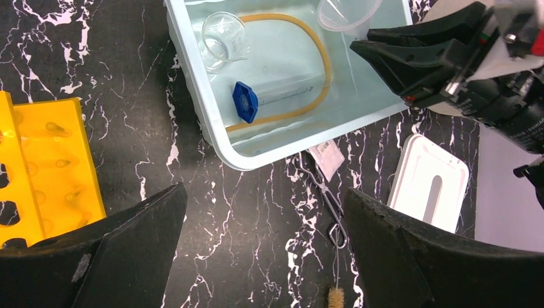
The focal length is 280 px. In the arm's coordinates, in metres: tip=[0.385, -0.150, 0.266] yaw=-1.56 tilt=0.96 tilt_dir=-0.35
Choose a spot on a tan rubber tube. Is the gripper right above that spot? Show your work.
Tan rubber tube: at (274, 16)
Where the gripper would land: (180, 168)
Error right in the picture ≈ 0.134 m
Error up in the picture ≈ 0.228 m
Picture right, in the arm's axes = (cos(yaw), sin(yaw)) = (cos(-1.56), sin(-1.56)) = (0.011, -1.000)
Picture up, in the arm's axes = (-sin(yaw), cos(yaw)) = (1.000, 0.011)
Move = error right * picture right + error up * picture up = 0.134 * (0.011, -1.000) + 0.228 * (1.000, 0.011) = (0.229, -0.131) m
Goal = tip + move = (0.385, -0.150) + (0.229, -0.131) = (0.614, -0.281) m
Length of the move = sqrt(0.229^2 + (-0.131)^2) = 0.264 m
Lined up (within 0.02 m)? 0.264 >= 0.02, so no
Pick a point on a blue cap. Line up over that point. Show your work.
Blue cap: at (244, 96)
Where the gripper would land: (180, 168)
Error right in the picture ≈ 0.077 m
Error up in the picture ≈ 0.096 m
Picture right, in the arm's axes = (cos(yaw), sin(yaw)) = (cos(-1.56), sin(-1.56)) = (0.011, -1.000)
Picture up, in the arm's axes = (-sin(yaw), cos(yaw)) = (1.000, 0.011)
Move = error right * picture right + error up * picture up = 0.077 * (0.011, -1.000) + 0.096 * (1.000, 0.011) = (0.097, -0.076) m
Goal = tip + move = (0.385, -0.150) + (0.097, -0.076) = (0.482, -0.226) m
Length of the move = sqrt(0.097^2 + (-0.076)^2) = 0.123 m
Lined up already (within 0.02 m)? 0.123 >= 0.02, so no
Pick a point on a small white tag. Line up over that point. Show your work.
Small white tag: at (325, 152)
Where the gripper would land: (180, 168)
Error right in the picture ≈ 0.228 m
Error up in the picture ≈ 0.023 m
Picture right, in the arm's axes = (cos(yaw), sin(yaw)) = (cos(-1.56), sin(-1.56)) = (0.011, -1.000)
Picture up, in the arm's axes = (-sin(yaw), cos(yaw)) = (1.000, 0.011)
Move = error right * picture right + error up * picture up = 0.228 * (0.011, -1.000) + 0.023 * (1.000, 0.011) = (0.026, -0.228) m
Goal = tip + move = (0.385, -0.150) + (0.026, -0.228) = (0.411, -0.378) m
Length of the move = sqrt(0.026^2 + (-0.228)^2) = 0.229 m
Lined up already (within 0.02 m)? 0.229 >= 0.02, so no
